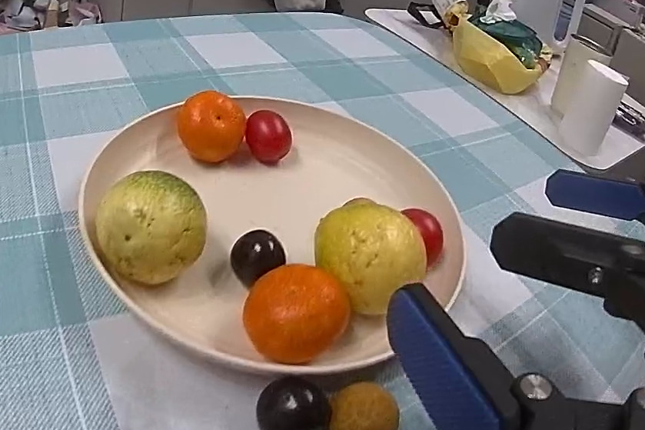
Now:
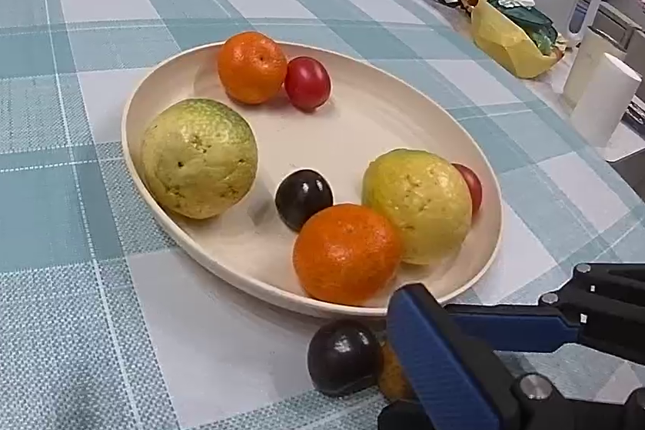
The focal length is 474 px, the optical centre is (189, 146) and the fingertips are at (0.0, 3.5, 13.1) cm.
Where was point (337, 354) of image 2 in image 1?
[283, 410]
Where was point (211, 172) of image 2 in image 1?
[156, 244]
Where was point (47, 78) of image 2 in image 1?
[18, 148]
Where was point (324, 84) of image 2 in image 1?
[284, 136]
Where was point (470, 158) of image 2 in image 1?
[432, 199]
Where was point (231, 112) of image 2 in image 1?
[177, 182]
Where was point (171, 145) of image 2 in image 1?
[118, 220]
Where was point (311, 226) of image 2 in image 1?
[257, 289]
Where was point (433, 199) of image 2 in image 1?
[380, 254]
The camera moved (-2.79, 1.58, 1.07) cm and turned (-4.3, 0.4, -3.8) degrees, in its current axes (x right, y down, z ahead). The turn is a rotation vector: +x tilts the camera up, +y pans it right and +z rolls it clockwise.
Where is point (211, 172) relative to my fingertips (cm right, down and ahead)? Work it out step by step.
Match in image 1: (156, 244)
Lens distortion: small
Without the rotation = (156, 244) rotated by (4.3, -0.4, 3.8) degrees = (148, 205)
Disparity in x = 148 - 211 = -63 px
Pixels from centre = 148 - 189 = -41 px
Depth = (focal length × move right - pixels from centre × move ahead) / disparity = (474 × (-2.79) - (-41) × 1.07) / (-63) = (-1322.46 - (-43.87)) / (-63) = -1278.59 / (-63) = 20.3 cm
Right of the camera = (x - centre x) × depth / focal length = (211 - 189) × 20.3 / 474 = 0.9 cm
Down from the camera = (y - centre y) × depth / focal length = (172 - 146) × 20.3 / 474 = 1.1 cm
Offset = (right, down, depth) - fingertips = (0.9, 1.1, 20.3) - (0.0, 3.5, 13.1) = (0.9, -2.4, 7.2) cm
If I closed now, would that point be between the fingertips? no
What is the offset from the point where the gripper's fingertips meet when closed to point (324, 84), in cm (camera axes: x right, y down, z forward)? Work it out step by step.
Match in image 1: (284, 136)
Lens distortion: too large to triangulate
Estimated depth ≈ 31.1 cm
Right of the camera ≈ 9.2 cm
Down from the camera ≈ -4.2 cm
Offset = (right, down, depth) - fingertips = (9.2, -4.2, 31.1) - (0.0, 3.5, 13.1) = (9.2, -7.7, 18.0) cm
If I closed now, would that point be between the fingertips? no
